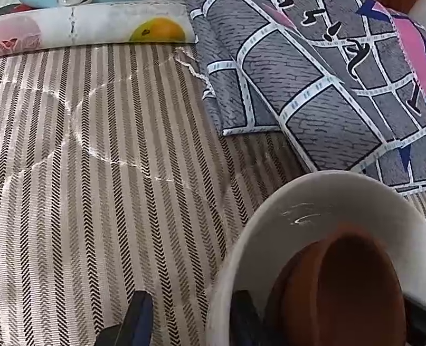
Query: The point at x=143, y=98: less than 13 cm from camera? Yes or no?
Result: No
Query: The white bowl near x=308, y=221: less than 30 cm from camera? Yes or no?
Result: Yes
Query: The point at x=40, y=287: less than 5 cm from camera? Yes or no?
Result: No
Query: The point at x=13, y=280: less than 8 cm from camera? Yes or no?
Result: No
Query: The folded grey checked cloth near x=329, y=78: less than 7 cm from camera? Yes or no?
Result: No
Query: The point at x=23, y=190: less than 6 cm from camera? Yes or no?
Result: No
